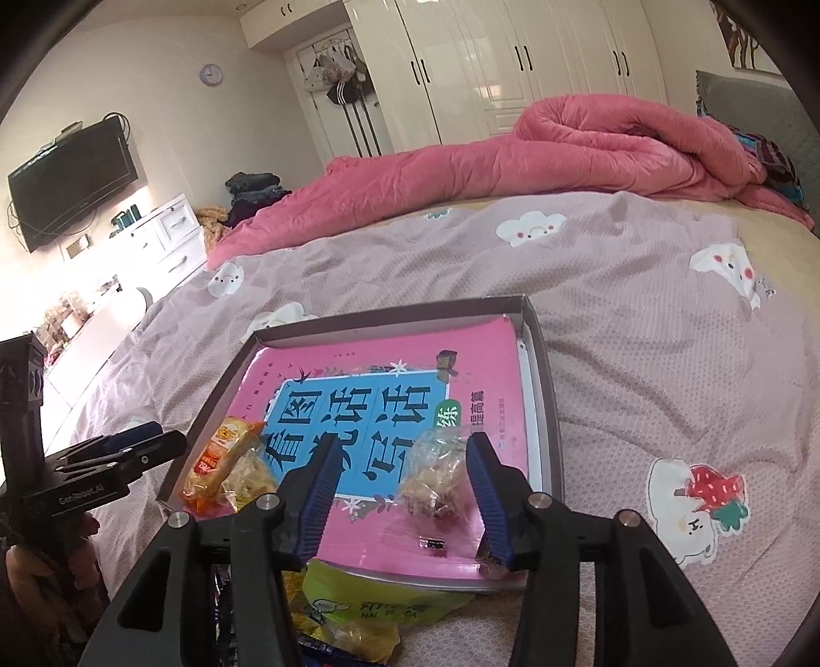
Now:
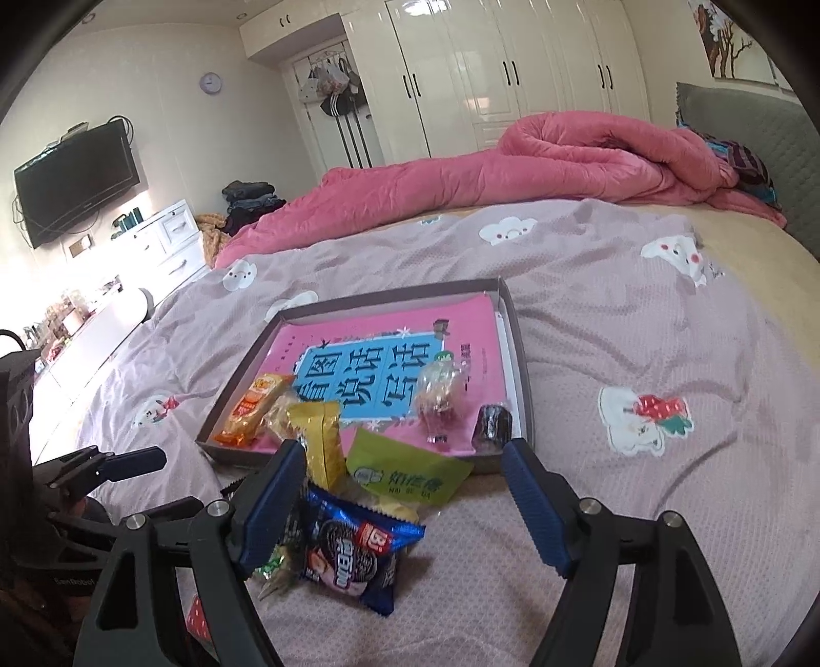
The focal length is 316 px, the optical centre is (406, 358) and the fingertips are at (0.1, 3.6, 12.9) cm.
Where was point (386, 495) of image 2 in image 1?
[357, 623]
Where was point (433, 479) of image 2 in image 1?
[419, 605]
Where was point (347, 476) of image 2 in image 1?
[306, 603]
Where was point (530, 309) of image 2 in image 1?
[564, 341]
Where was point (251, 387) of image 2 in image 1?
[215, 436]
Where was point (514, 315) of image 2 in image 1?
[542, 350]
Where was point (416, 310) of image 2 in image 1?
[416, 335]
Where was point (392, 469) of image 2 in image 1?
[362, 600]
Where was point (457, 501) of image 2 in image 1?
[452, 621]
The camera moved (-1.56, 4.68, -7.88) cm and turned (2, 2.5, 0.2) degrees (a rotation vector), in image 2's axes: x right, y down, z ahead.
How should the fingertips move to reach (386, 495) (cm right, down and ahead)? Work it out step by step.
Match in image 1: (357, 623)
Lens distortion: too large to triangulate
Depth ≈ 18.7 cm
Right of the camera ≈ -1.3 cm
Down from the camera ≈ 8.7 cm
Offset = (right, down, depth) - fingertips = (-1.3, 8.7, 18.7) - (0.1, 3.6, 12.9) = (-1.4, 5.1, 5.8) cm
Would closing now pinch that exact spot? no
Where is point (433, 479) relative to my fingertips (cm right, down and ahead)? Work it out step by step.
Match in image 1: (419, 605)
Lens distortion: too large to triangulate
Depth ≈ 19.5 cm
Right of the camera ≈ 1.8 cm
Down from the camera ≈ 7.9 cm
Offset = (right, down, depth) - fingertips = (1.8, 7.9, 19.5) - (0.1, 3.6, 12.9) = (1.7, 4.3, 6.6) cm
Would closing now pinch that exact spot? no
